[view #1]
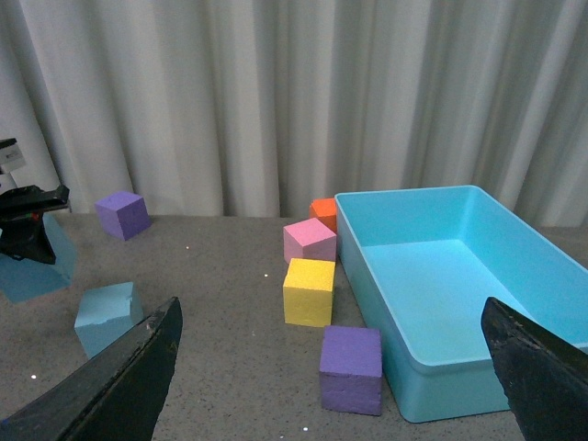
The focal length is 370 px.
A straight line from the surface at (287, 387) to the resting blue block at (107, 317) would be 20.7 centimetres long.
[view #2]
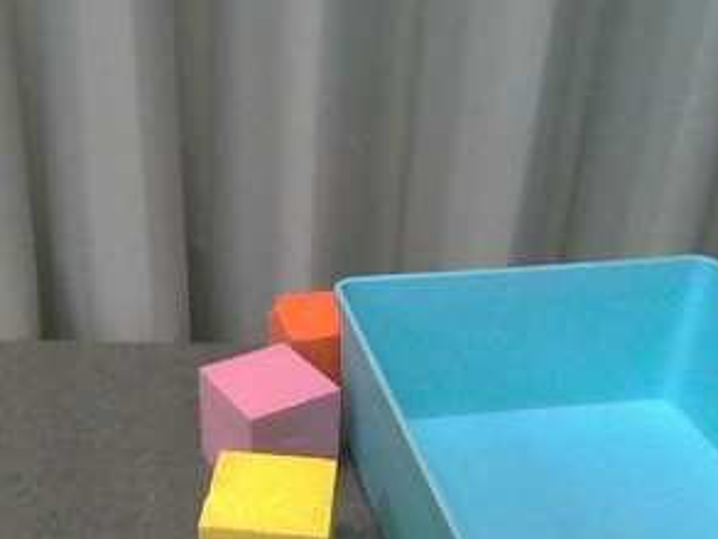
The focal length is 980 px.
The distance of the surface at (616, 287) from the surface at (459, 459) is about 14.4 centimetres.
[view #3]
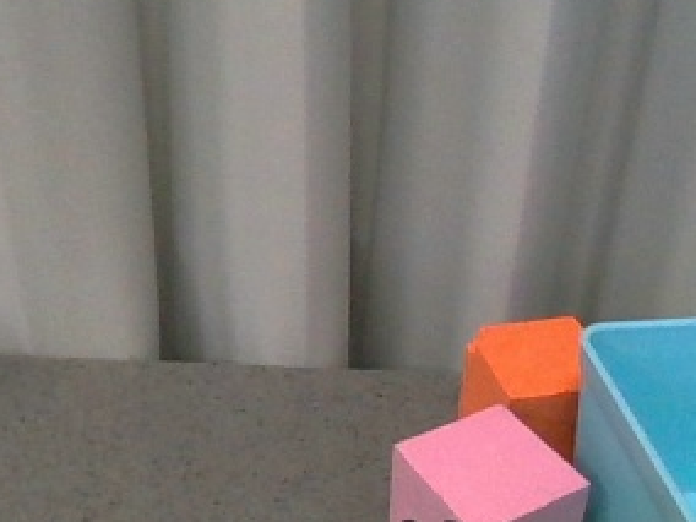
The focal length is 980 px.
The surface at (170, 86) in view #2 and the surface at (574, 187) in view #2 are 30.1 centimetres apart.
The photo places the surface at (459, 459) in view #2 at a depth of 58.2 centimetres.
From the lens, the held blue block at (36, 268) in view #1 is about 35.4 centimetres away.
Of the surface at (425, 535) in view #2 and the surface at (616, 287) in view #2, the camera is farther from the surface at (616, 287) in view #2.
